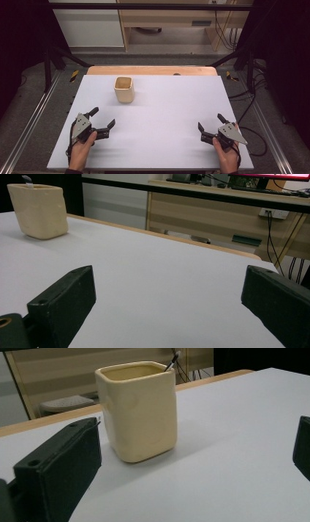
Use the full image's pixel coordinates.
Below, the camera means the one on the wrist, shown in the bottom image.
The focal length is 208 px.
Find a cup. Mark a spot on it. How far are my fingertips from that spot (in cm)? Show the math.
Where the fingertips would meet: pixel (191, 426), depth ≈ 11.4 cm
Cup: pixel (136, 410), depth ≈ 22.8 cm
Ahead = object depth − fingertip depth = 22.8 − 11.4 = 11.4 cm
Right of the fingertips ≈ -5.0 cm
Down from the fingertips ≈ -1.0 cm
Total distance = √(ahead² + right² + down²) = √(11.4² + (-5.0)² + (-1.0)²) = 12.5 cm
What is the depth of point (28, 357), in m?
1.175
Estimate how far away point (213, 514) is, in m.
0.191
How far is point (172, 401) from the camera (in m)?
0.251
